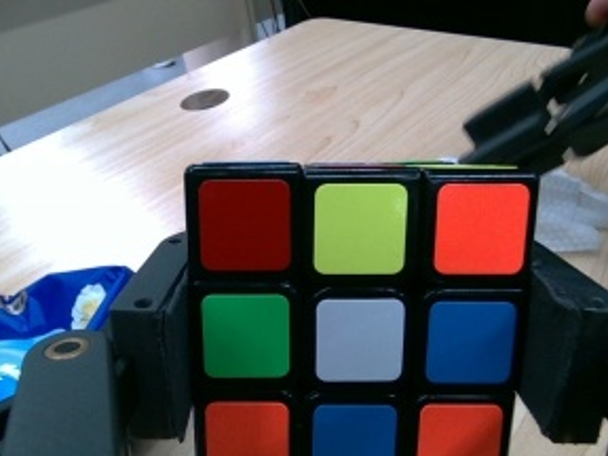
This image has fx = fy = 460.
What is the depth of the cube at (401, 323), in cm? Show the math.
True span ≈ 5.9 cm
Endpoints: (191, 323), (522, 323)
Span in the image = 522 - 191 = 331 px
Depth = focal length * true span / span in the image = 460 * 5.9 / 331 = 8.2 cm
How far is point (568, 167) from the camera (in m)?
0.287
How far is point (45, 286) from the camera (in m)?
0.216
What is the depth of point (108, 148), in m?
0.401
